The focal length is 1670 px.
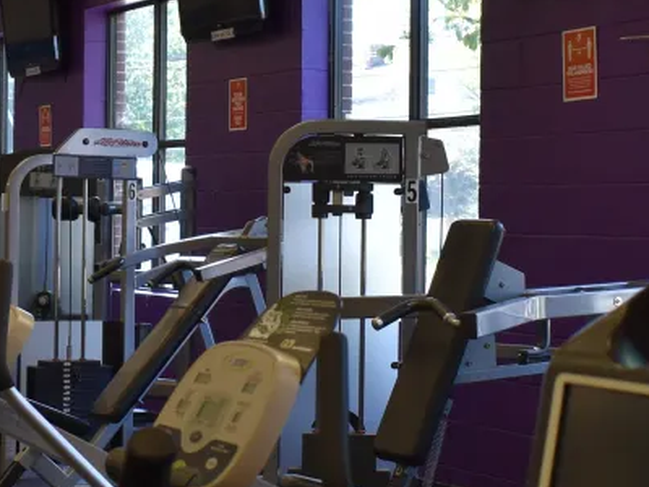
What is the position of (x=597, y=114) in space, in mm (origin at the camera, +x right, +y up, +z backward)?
(1023, 485, -6300)

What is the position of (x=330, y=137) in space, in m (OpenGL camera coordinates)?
(0.02, 0.32, -5.06)

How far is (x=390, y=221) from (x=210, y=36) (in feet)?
8.06

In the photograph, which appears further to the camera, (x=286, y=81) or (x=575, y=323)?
(x=286, y=81)

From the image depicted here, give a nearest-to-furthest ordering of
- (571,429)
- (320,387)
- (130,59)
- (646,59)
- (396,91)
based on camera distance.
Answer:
(571,429) → (320,387) → (646,59) → (396,91) → (130,59)

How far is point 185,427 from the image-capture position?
2.58 metres

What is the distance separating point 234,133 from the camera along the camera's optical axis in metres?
8.73

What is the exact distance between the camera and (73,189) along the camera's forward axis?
7.96 meters

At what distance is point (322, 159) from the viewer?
5.07m

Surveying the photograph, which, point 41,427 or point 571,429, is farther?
point 41,427

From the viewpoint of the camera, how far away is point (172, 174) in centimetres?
1006

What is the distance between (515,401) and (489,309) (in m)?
2.28

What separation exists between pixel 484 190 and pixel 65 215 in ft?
6.85

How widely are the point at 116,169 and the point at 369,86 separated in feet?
4.53

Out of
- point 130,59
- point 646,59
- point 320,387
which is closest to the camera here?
point 320,387

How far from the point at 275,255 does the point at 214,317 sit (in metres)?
3.61

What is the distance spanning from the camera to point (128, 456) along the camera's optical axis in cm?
99

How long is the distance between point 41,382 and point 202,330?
2.93 feet

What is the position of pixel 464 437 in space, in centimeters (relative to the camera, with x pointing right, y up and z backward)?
(58, -81, -699)

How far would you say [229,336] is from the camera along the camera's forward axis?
8817 millimetres

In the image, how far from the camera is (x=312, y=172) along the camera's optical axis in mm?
5095

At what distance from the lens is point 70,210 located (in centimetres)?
786

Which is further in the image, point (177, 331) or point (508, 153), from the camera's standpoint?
point (508, 153)
